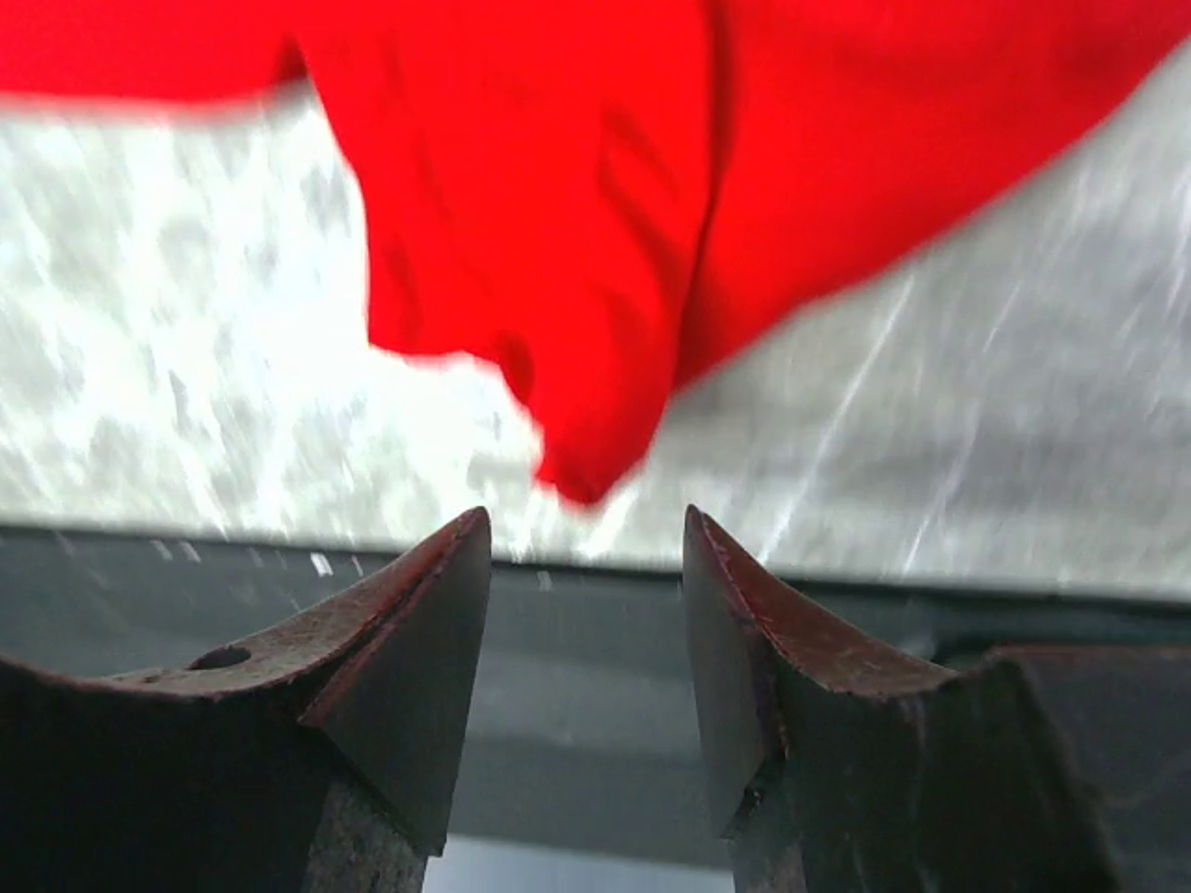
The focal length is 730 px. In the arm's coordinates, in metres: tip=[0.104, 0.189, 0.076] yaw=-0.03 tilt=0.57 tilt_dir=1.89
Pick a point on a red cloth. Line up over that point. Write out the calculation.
Red cloth: pixel (609, 186)
Where the gripper would land: (634, 447)
Gap right in the picture ≈ -0.008 m
Gap up in the picture ≈ 0.066 m
Picture right, in the arm's axes = (cos(yaw), sin(yaw)) = (cos(-0.03), sin(-0.03)) = (1.000, -0.030)
Picture up, in the arm's axes = (-sin(yaw), cos(yaw)) = (0.030, 1.000)
Move = gap right × picture right + gap up × picture up = -0.008 × (1.000, -0.030) + 0.066 × (0.030, 1.000) = (-0.006, 0.066) m
New position = tip + move = (0.104, 0.189) + (-0.006, 0.066) = (0.098, 0.255) m
Length of the move = √((-0.006)² + 0.066²) = 0.066 m
Lined up before moving (within 0.02 m)? 0.066 ≥ 0.02, so no
